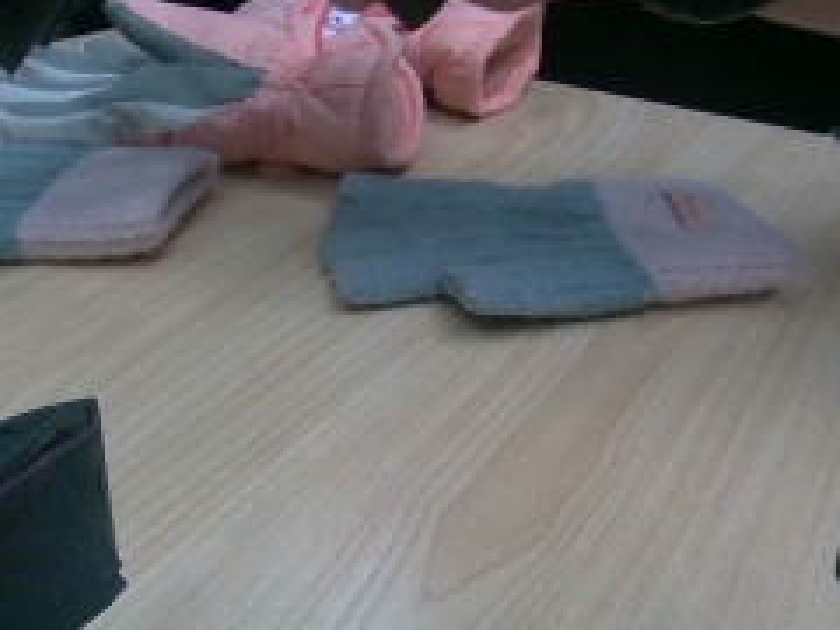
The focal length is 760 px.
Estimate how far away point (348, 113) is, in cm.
31.0
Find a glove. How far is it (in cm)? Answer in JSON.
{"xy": [568, 250], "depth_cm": 26.2}
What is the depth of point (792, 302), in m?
0.261
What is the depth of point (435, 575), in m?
0.163
